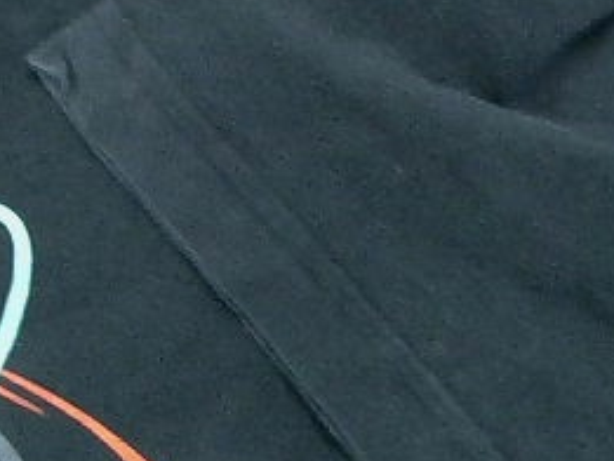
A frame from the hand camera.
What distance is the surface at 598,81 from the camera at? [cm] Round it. 24 cm
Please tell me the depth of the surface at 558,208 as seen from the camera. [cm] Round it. 23 cm
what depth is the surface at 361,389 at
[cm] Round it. 24 cm
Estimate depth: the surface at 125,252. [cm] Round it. 25 cm
